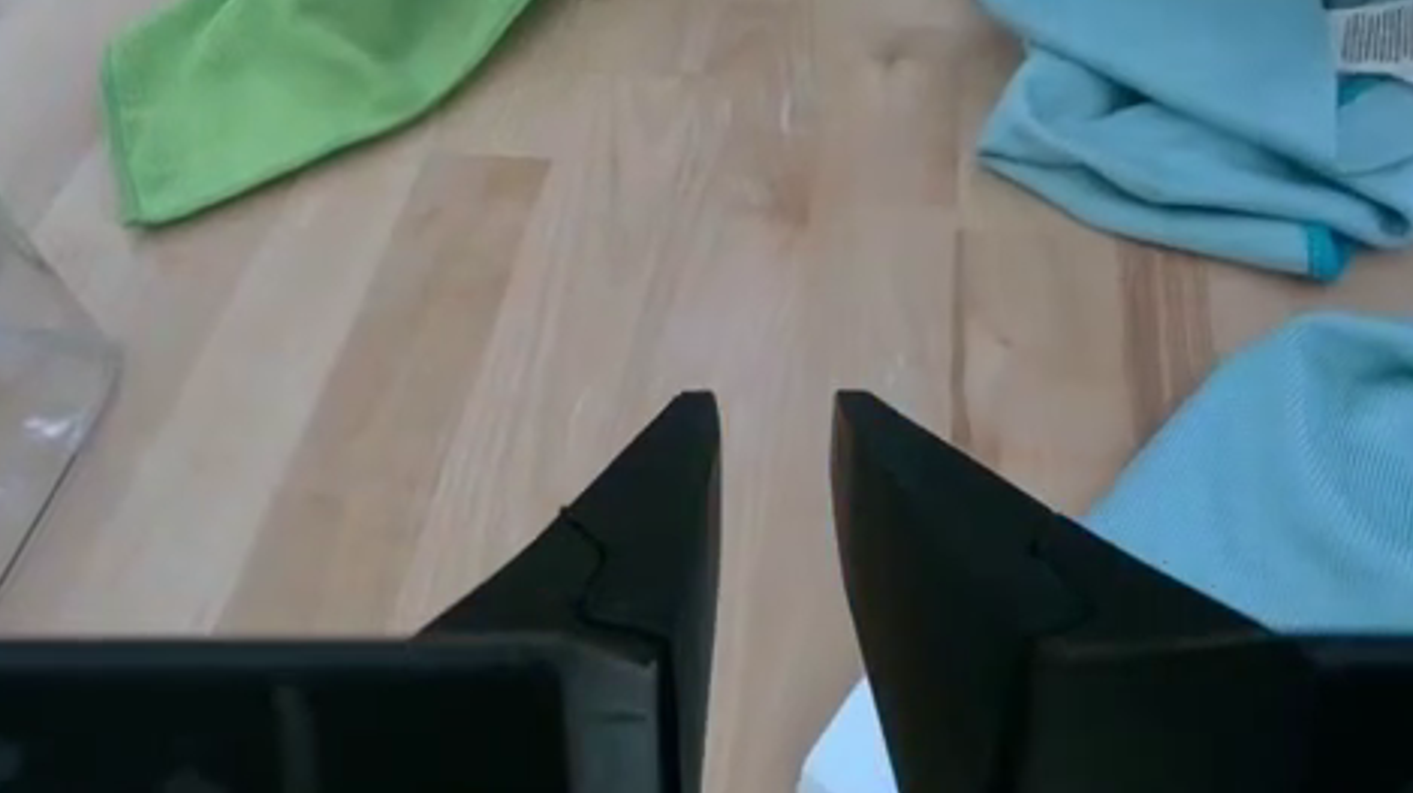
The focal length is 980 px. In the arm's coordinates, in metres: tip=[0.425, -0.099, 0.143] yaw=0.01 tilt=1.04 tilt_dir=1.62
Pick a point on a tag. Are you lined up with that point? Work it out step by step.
Tag: pixel (1411, 37)
Where the gripper would land, going straight down: (780, 763)
Gap right in the picture ≈ 0.203 m
Gap up in the picture ≈ 0.185 m
Picture right, in the arm's axes = (cos(yaw), sin(yaw)) = (cos(0.01), sin(0.01)) = (1.000, 0.010)
Picture up, in the arm's axes = (-sin(yaw), cos(yaw)) = (-0.010, 1.000)
Move = gap right × picture right + gap up × picture up = 0.203 × (1.000, 0.010) + 0.185 × (-0.010, 1.000) = (0.201, 0.187) m
Target = tip + move = (0.425, -0.099) + (0.201, 0.187) = (0.626, 0.088) m
Distance to move = √(0.201² + 0.187²) = 0.275 m
Lined up (within 0.02 m)? 0.275 ≥ 0.02, so no
